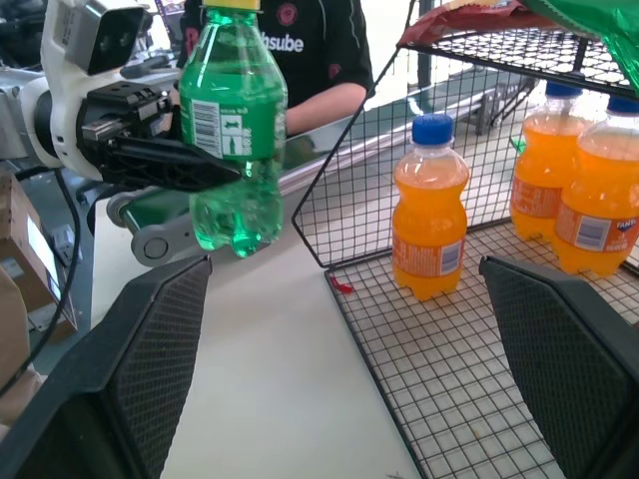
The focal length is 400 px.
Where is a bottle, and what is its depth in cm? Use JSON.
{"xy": [431, 175], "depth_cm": 29.6}
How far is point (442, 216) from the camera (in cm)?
30.5
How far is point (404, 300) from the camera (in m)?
0.359
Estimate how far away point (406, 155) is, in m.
0.310
